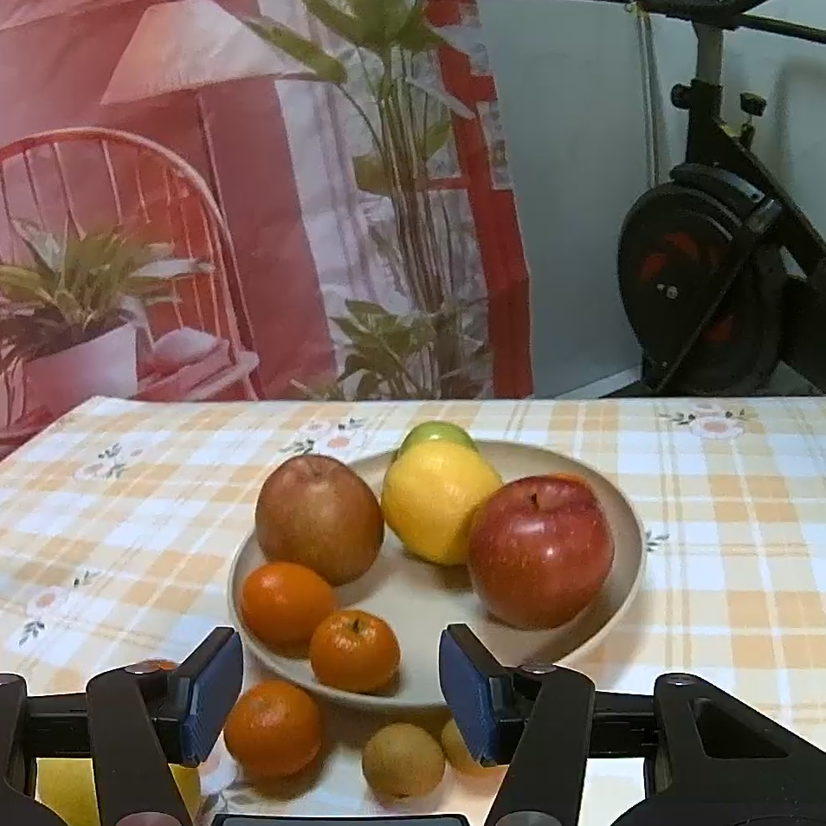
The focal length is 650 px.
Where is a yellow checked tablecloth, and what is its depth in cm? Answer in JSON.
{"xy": [803, 556], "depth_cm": 25.9}
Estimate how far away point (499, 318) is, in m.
1.01
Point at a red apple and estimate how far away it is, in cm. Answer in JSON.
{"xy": [542, 560], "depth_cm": 23.3}
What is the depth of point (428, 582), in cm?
31.0
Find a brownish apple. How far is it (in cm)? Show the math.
Location: (321, 520)
Edge pixels: (259, 493), (382, 542)
Apparent size = sqrt((382 - 259)**2 + (542 - 493)**2) = 132 px
Real size ~ 6.3 cm
Distance = focal length * real size / apparent size = 650 * 6.3 / 132 = 31.0 cm
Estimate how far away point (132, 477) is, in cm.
49.0
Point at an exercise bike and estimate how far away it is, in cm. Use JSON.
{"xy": [758, 287], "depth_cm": 99.0}
